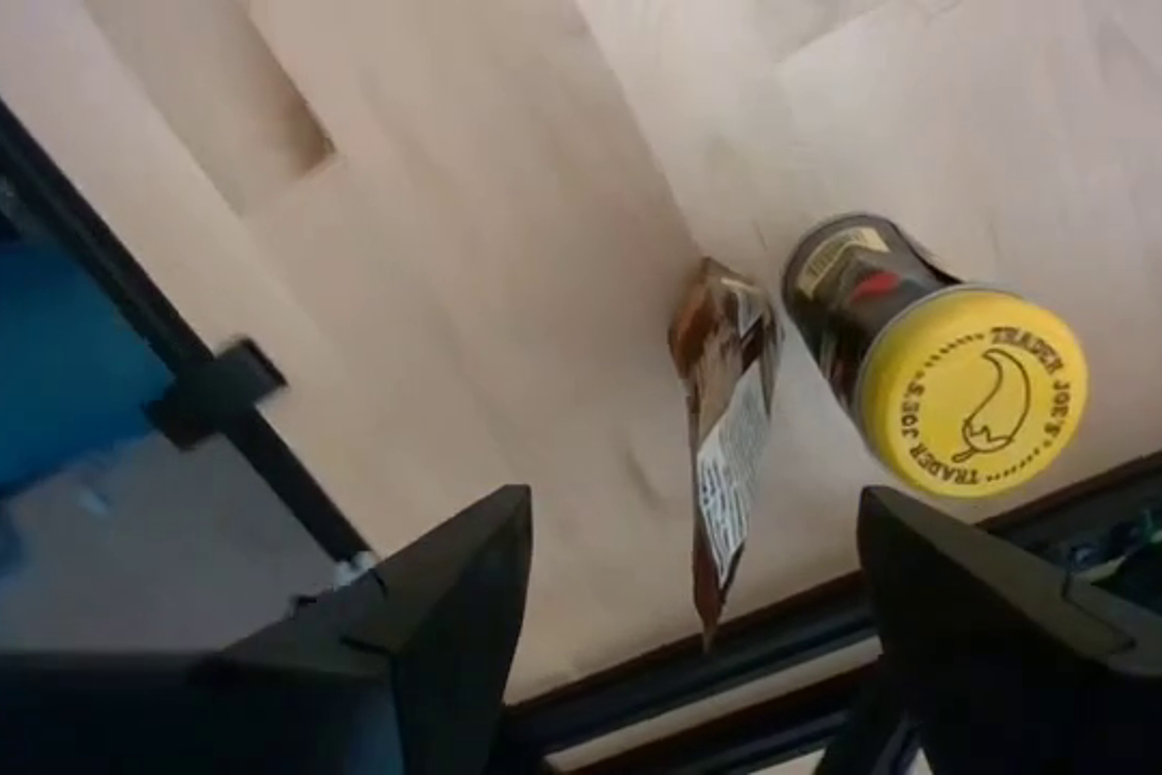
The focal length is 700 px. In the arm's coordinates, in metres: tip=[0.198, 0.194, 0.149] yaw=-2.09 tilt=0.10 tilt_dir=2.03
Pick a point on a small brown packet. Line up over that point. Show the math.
Small brown packet: at (724, 332)
Spot straight below the gripper: (689, 257)
Offset right in the picture ≈ 0.009 m
Offset up in the picture ≈ -0.006 m
Picture right, in the arm's axes = (cos(yaw), sin(yaw)) = (cos(-2.09), sin(-2.09)) = (-0.496, -0.868)
Picture up, in the arm's axes = (-sin(yaw), cos(yaw)) = (0.868, -0.496)
Move = offset right × picture right + offset up × picture up = 0.009 × (-0.496, -0.868) + (-0.006) × (0.868, -0.496) = (-0.010, -0.005) m
Target = tip + move = (0.198, 0.194) + (-0.010, -0.005) = (0.188, 0.189) m
Distance to move = √((-0.010)² + (-0.005)²) = 0.011 m
Already lined up (within 0.02 m)? 0.011 < 0.02, so yes
